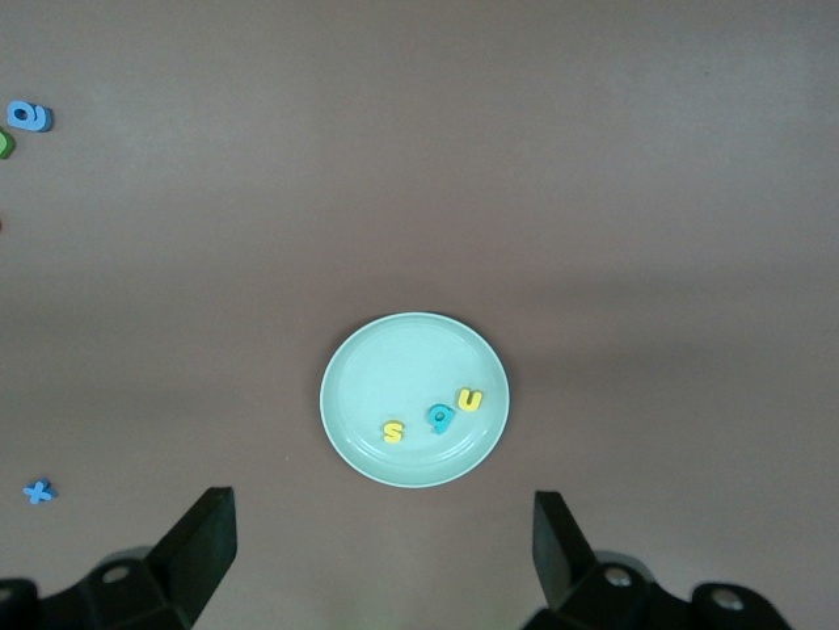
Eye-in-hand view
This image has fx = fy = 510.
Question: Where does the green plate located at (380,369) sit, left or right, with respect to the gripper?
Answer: Left.

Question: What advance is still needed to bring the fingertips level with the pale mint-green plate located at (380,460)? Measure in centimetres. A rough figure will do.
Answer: ~38 centimeters.

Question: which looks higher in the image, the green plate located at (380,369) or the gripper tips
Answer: The green plate located at (380,369).

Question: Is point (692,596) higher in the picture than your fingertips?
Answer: No.

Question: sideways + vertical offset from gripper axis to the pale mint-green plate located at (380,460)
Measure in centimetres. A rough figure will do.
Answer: 3 centimeters to the left and 14 centimeters down.

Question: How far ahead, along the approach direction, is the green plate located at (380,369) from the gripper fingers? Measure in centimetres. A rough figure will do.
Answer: ~38 centimeters.

